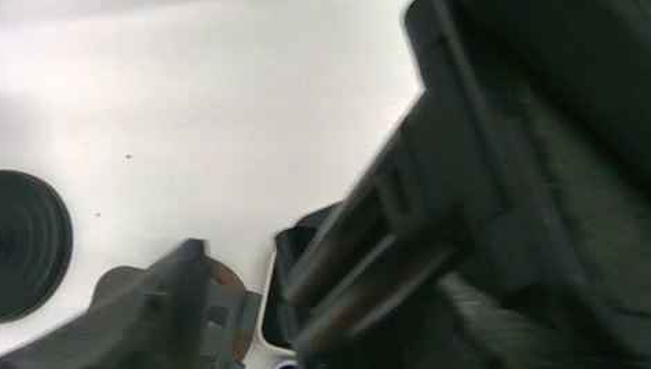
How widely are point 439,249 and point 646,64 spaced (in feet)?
0.118

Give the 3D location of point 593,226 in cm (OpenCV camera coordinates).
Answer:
(3.1, 0.5, 7.0)

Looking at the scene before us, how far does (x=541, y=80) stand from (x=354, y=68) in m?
0.369

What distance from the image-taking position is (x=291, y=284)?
13.0 centimetres

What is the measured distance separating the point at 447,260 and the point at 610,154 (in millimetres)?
26

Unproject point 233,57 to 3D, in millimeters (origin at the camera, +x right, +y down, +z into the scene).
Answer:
(-70, -96, 446)

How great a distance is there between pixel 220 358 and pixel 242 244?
32.2cm

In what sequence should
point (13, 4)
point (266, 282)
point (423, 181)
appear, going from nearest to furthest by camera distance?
point (423, 181) → point (266, 282) → point (13, 4)

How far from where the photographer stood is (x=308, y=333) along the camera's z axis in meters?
0.126

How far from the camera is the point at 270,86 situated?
44.0 cm

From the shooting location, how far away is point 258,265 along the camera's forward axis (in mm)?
415

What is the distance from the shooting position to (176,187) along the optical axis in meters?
0.432

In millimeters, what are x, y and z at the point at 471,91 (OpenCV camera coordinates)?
(18, -12, 76)

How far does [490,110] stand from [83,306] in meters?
0.412

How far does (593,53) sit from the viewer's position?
0.228 feet

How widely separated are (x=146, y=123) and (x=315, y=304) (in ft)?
1.154

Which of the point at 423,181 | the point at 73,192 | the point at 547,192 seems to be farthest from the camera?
the point at 73,192

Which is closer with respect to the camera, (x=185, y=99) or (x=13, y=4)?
(x=185, y=99)

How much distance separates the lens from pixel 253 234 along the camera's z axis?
1.377 ft

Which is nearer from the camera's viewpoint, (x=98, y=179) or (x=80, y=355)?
(x=80, y=355)

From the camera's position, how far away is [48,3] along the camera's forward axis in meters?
0.470

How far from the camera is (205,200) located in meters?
0.428
